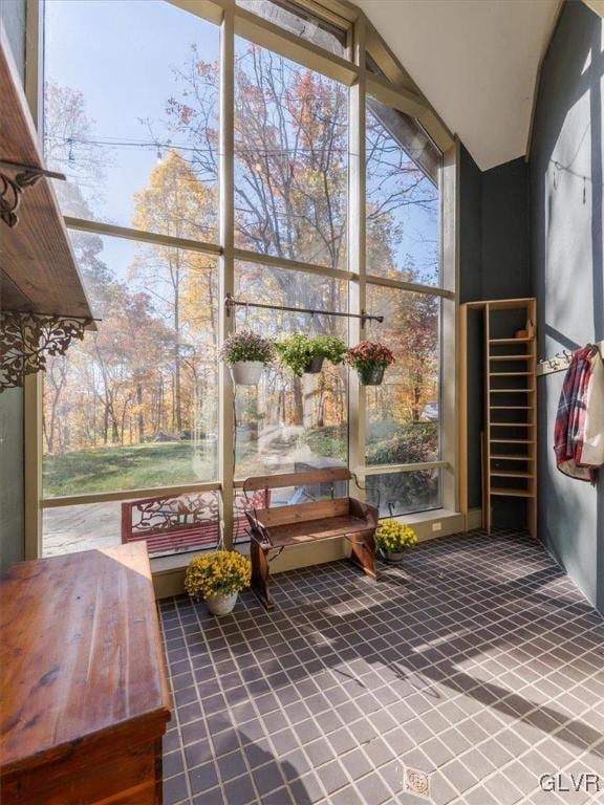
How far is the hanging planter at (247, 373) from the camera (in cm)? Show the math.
Endpoints: (230, 366), (264, 366)
Physical size ≈ 25.1 cm
Size in pixels = 264 - 230 = 34 px
Focal length ≈ 370 px
Depth = focal length · physical size / size in pixels = 370 · 25.1 / 34 = 273.1 cm
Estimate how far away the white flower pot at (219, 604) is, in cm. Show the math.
Endpoints: (205, 601), (236, 601)
Physical size ≈ 21.2 cm
Size in pixels = 236 - 205 = 31 px
Depth = focal length · physical size / size in pixels = 370 · 21.2 / 31 = 253.0 cm
